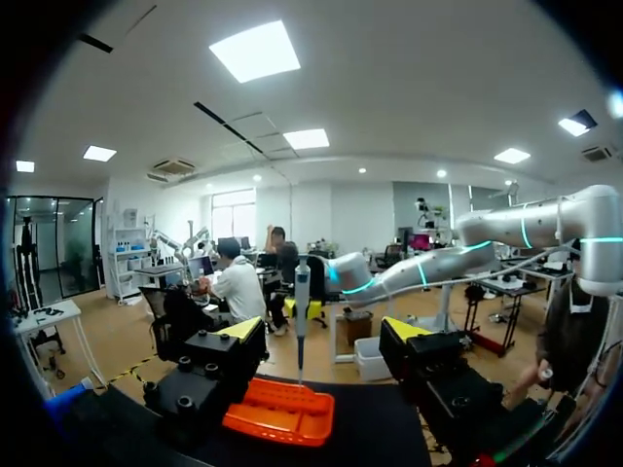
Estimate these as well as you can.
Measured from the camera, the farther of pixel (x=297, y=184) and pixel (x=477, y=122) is pixel (x=297, y=184).
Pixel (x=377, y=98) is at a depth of 1.75 m.
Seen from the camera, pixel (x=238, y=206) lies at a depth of 5.44 m.
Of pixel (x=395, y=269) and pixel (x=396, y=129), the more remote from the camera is pixel (x=396, y=129).
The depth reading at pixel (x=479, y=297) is 2.90 m.
